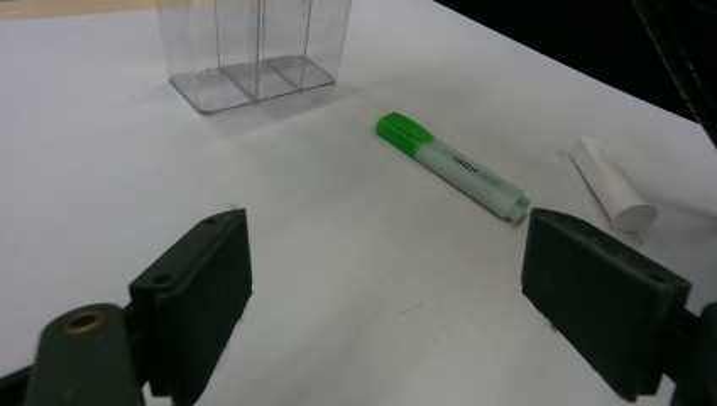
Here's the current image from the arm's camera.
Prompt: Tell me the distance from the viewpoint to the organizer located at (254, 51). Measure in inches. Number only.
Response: 9.8

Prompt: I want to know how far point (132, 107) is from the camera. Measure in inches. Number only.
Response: 9.8

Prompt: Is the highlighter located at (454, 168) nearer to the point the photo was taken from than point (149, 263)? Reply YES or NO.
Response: NO.

